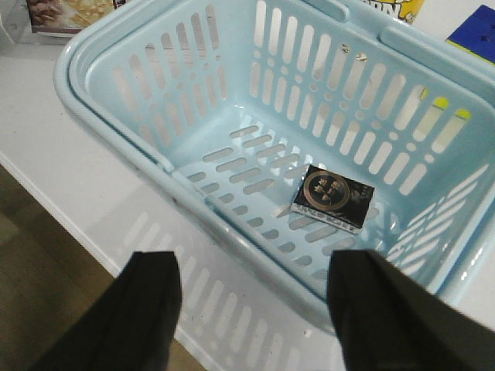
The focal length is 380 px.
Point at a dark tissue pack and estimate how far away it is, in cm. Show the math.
Location: (332, 199)
Edge pixels: (300, 187), (366, 211)
Apparent span = sqrt((366 - 300)^2 + (211 - 187)^2) = 70 px
Physical span: about 7.1 cm
Distance = focal length * physical span / apparent span = 380 * 7.1 / 70 = 38.5 cm
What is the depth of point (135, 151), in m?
0.246
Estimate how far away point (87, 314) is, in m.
0.083
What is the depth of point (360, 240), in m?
0.403
